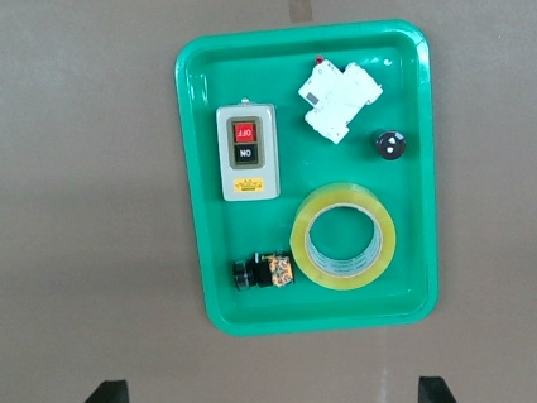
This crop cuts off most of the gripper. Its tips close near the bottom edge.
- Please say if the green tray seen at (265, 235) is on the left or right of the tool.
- Left.
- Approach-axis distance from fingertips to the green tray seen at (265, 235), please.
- 40.3 cm.
